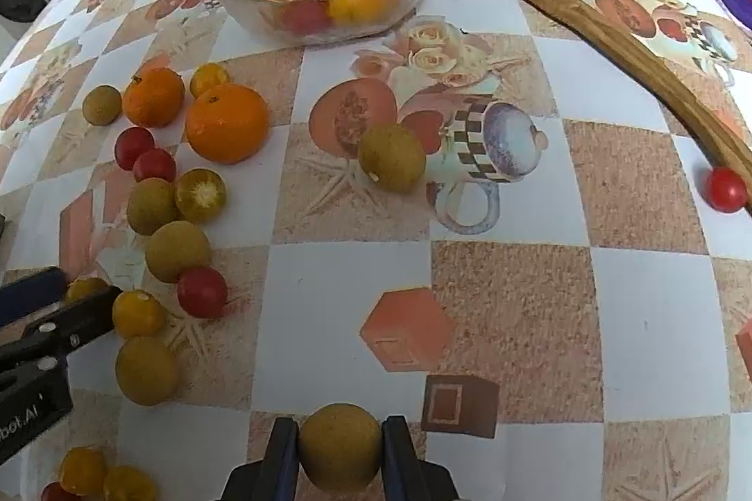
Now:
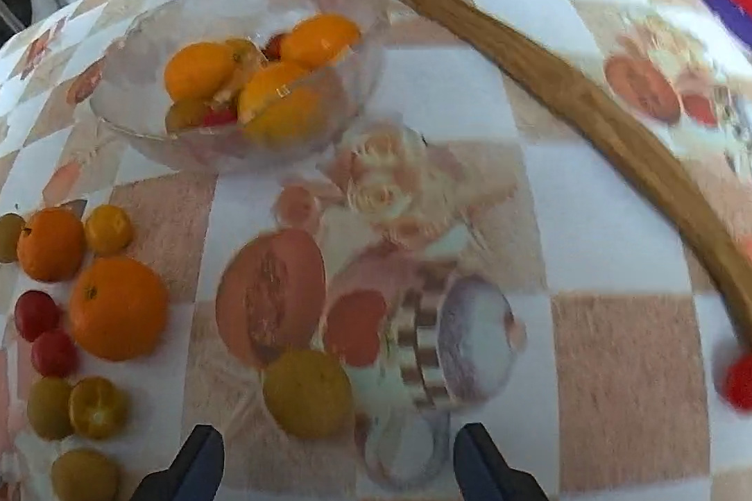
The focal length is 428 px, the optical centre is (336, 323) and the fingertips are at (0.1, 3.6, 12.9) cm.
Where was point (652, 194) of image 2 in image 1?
[633, 69]
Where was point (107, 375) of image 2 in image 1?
[214, 170]
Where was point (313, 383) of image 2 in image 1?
[401, 135]
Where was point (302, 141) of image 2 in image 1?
[374, 23]
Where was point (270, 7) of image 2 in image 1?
out of view
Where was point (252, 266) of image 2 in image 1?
[338, 100]
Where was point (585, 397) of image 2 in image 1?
[597, 183]
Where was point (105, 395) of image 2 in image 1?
[214, 178]
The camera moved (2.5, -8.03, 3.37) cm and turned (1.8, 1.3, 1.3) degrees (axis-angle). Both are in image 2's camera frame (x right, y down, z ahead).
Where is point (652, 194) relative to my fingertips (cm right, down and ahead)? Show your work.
In image 1: (633, 69)
Lens distortion: too large to triangulate
Depth ≈ 12.3 cm
Right of the camera ≈ 11.9 cm
Down from the camera ≈ -4.9 cm
Offset = (right, down, depth) - fingertips = (11.9, -4.9, 12.3) - (0.1, 3.6, 12.9) = (11.8, -8.5, -0.6) cm
Would the fingertips close on that exact spot? no
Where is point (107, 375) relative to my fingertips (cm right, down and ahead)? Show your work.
In image 1: (214, 170)
Lens distortion: too large to triangulate
Depth ≈ 15.5 cm
Right of the camera ≈ -9.3 cm
Down from the camera ≈ 2.1 cm
Offset = (right, down, depth) - fingertips = (-9.3, 2.1, 15.5) - (0.1, 3.6, 12.9) = (-9.4, -1.5, 2.6) cm
Would the fingertips close on that exact spot? no
